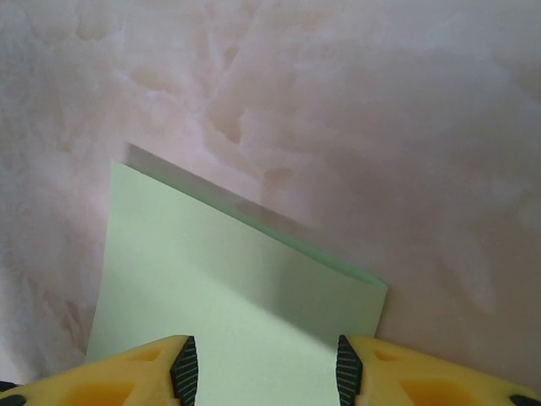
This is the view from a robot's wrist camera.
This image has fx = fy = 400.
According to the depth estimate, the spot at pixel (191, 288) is 4.8 inches from the camera.
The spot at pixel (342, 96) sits 3.5 inches from the camera.
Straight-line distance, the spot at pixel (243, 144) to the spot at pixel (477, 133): 2.2 inches.
